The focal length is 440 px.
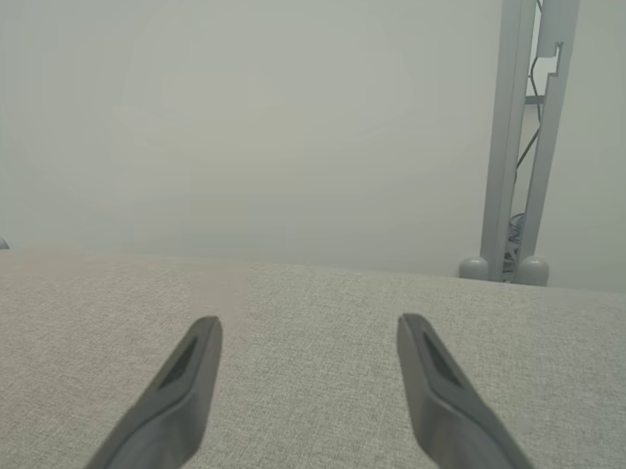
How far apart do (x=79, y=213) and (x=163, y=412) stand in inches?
33.21

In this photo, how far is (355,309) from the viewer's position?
12.01 inches

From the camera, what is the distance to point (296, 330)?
0.285m

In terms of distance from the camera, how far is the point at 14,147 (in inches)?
31.12

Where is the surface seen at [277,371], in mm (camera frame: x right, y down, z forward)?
(-21, 80, 247)

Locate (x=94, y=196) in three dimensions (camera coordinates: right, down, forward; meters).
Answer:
(-0.390, -0.068, 0.780)

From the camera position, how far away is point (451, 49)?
20.67 inches

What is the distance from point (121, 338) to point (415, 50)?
1.478 ft

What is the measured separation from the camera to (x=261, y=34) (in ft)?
1.921

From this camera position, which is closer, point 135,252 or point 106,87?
point 106,87

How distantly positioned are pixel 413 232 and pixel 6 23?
695 mm

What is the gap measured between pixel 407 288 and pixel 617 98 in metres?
0.358

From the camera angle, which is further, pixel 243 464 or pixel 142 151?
pixel 142 151

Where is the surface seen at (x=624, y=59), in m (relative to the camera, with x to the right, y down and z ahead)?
(0.326, -0.182, 0.479)

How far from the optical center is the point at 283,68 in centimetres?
59.3

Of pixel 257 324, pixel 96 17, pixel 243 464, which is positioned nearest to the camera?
pixel 243 464

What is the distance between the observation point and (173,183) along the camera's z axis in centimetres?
71.7

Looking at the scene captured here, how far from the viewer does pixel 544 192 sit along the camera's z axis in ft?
1.823

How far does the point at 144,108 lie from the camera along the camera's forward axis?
2.228 feet

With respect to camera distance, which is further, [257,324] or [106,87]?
[106,87]

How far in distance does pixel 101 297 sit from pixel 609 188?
1.859 feet

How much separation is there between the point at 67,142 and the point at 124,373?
2.039 feet

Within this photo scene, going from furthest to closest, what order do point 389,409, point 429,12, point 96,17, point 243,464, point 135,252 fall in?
point 135,252 → point 96,17 → point 429,12 → point 389,409 → point 243,464
